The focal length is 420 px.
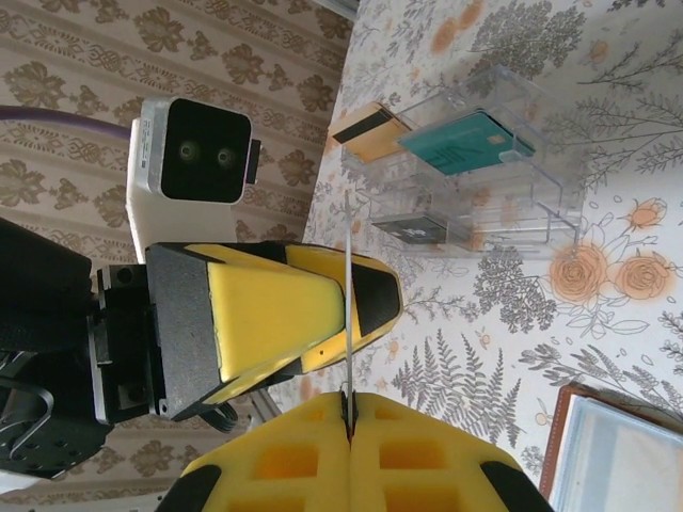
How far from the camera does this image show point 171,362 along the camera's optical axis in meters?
0.133

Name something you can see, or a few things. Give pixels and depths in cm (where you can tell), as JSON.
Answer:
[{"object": "dark card", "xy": [411, 228], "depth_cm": 39.6}, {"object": "clear plastic rack", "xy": [534, 203]}, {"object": "green chip card", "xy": [463, 144], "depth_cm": 29.4}]

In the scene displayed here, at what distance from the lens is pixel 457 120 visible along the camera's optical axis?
10.67 inches

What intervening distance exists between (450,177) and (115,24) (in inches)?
22.77

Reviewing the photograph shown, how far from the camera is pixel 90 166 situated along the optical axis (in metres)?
0.628

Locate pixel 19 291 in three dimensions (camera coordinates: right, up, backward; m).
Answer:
(-0.142, -0.016, -0.179)

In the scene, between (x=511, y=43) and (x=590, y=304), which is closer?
(x=590, y=304)

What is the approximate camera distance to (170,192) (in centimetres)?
17.2

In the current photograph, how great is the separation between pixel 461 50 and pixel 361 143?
0.165 metres

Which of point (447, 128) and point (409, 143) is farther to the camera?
point (409, 143)

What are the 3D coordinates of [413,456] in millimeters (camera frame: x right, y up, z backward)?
(12, -34, -71)

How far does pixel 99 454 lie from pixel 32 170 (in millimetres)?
466

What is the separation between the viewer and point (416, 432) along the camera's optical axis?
0.071 m

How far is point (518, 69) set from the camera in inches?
14.40

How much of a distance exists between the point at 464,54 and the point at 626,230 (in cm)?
26.6

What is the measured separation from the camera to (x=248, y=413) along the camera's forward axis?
79.3 cm

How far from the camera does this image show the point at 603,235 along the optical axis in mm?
273

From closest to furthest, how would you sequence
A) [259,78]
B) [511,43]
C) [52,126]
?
1. [511,43]
2. [52,126]
3. [259,78]
